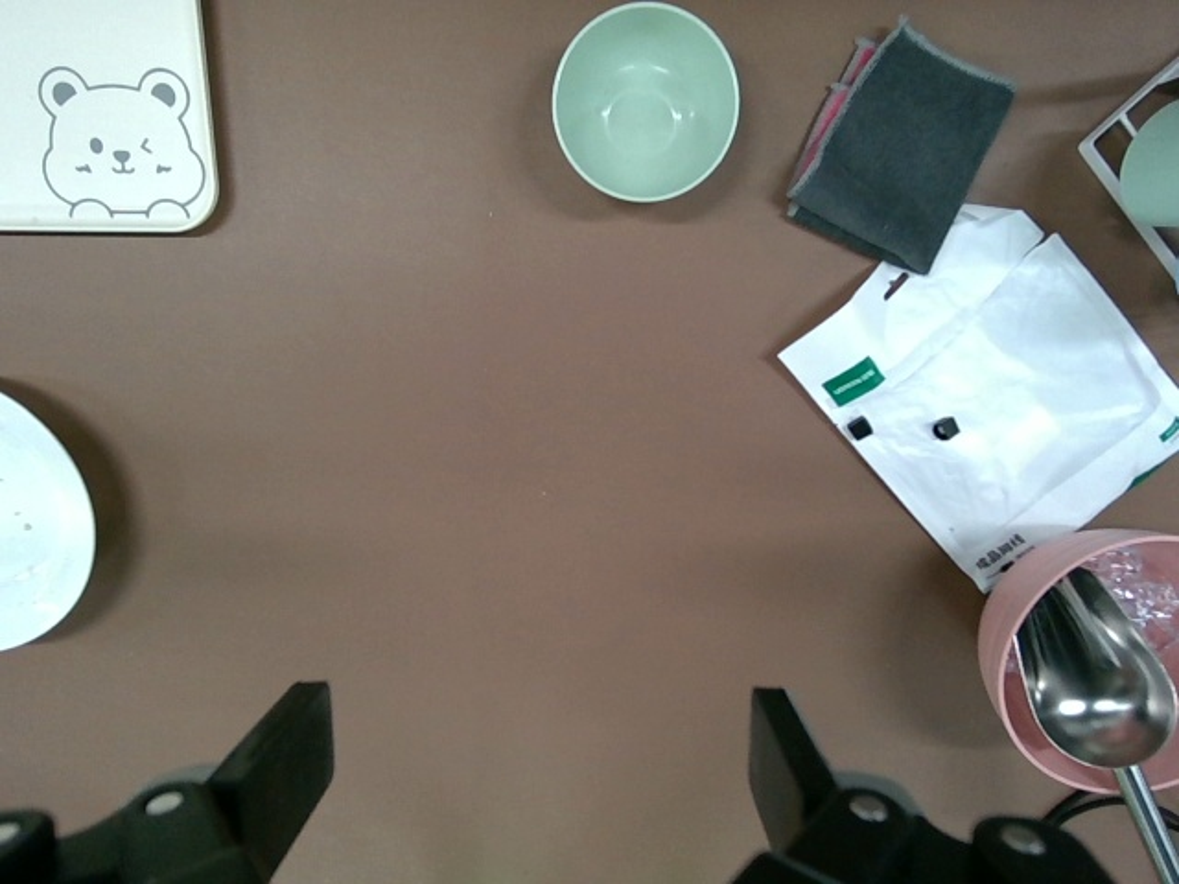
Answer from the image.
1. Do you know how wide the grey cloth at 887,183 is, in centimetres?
Best guess: 10.4 centimetres.
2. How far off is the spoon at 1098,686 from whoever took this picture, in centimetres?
Depth: 51.4 centimetres.
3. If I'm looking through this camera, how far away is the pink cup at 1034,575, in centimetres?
51.7 centimetres from the camera.
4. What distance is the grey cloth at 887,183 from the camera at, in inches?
It's about 19.5 inches away.
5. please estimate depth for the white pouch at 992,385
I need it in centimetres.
I'd say 53.4 centimetres.
